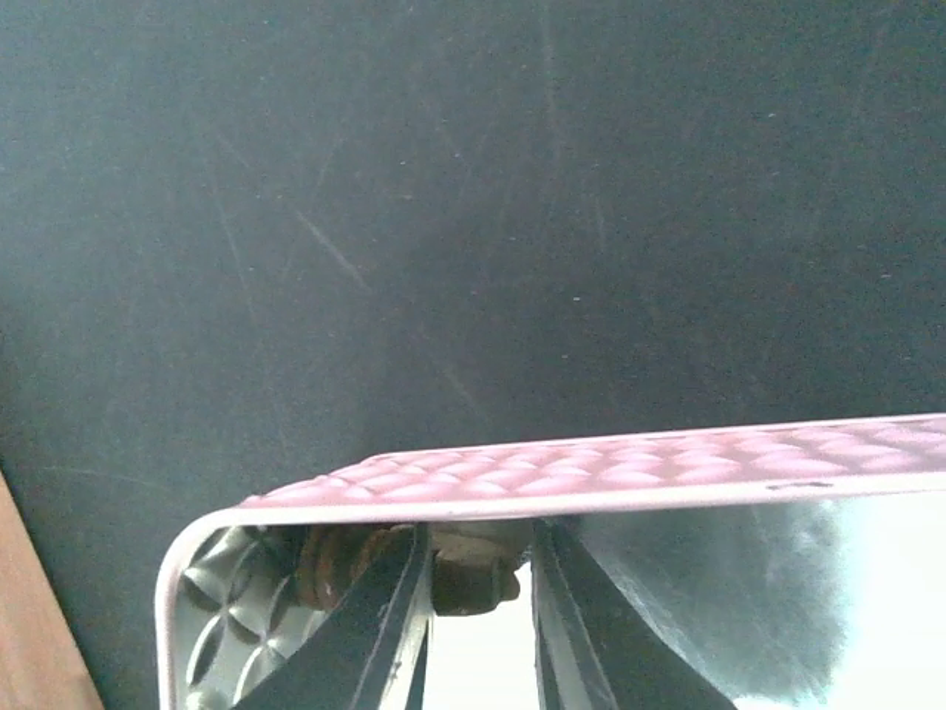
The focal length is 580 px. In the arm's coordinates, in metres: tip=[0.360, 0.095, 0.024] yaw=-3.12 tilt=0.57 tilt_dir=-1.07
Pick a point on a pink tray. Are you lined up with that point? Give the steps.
Pink tray: pixel (892, 454)
Going straight down, the gripper lands at: (483, 558)
Offset right in the image ≈ 0.052 m
Offset up in the image ≈ 0.021 m
Image right, in the arm's axes = (cos(yaw), sin(yaw)) = (cos(-3.12), sin(-3.12)) = (-1.000, -0.022)
Image up, in the arm's axes = (-sin(yaw), cos(yaw)) = (0.022, -1.000)
Move = offset right × image right + offset up × image up = 0.052 × (-1.000, -0.022) + 0.021 × (0.022, -1.000) = (-0.052, -0.022) m
New position = tip + move = (0.360, 0.095) + (-0.052, -0.022) = (0.308, 0.073) m
Length of the move = √((-0.052)² + (-0.022)²) = 0.056 m
Lined up (within 0.02 m)? 0.056 ≥ 0.02, so no
